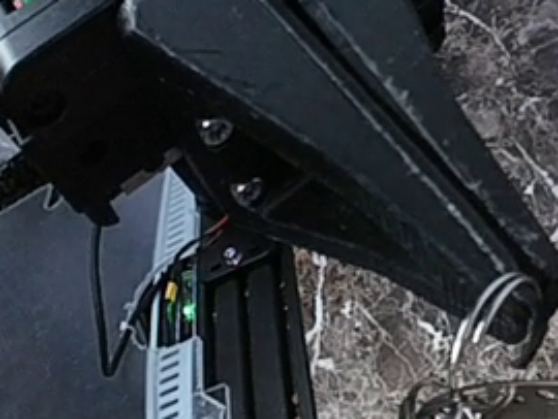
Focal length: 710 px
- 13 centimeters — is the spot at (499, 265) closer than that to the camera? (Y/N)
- Y
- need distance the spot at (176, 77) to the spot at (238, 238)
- 44.5 centimeters
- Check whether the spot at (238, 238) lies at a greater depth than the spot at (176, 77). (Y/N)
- Y
